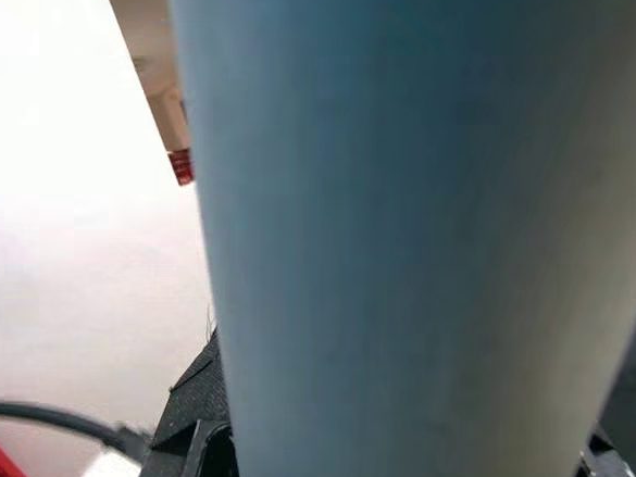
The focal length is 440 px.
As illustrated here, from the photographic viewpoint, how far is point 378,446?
5.6cm

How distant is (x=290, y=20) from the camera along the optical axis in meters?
0.040

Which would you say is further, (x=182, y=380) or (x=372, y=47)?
(x=182, y=380)

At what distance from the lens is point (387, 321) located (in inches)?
1.92

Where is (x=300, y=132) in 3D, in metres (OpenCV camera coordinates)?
(-0.002, -0.011, 0.044)

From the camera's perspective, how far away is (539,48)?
0.038m

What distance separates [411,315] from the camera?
0.048 m

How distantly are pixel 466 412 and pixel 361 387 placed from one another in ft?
0.043

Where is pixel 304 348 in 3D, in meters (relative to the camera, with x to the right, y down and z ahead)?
(-0.002, 0.013, 0.053)

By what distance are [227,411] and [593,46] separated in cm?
6.4

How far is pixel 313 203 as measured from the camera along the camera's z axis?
0.046m

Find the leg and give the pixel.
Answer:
[404,247]

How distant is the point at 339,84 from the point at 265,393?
0.041 m

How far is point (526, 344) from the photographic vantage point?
1.93 inches

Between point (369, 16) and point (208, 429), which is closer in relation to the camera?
point (369, 16)

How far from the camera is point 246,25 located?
0.140ft

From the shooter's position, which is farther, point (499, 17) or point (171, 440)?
point (171, 440)
